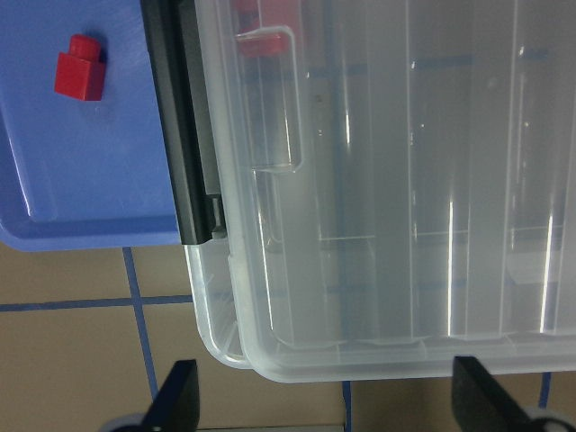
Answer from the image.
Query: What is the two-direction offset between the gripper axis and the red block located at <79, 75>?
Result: Shift 20.9 centimeters left and 16.2 centimeters up.
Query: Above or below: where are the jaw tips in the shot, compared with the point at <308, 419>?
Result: The jaw tips appear above the point at <308, 419> in the shot.
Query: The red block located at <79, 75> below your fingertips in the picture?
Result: No.
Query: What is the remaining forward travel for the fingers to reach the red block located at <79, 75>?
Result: 24.2 centimeters forward.
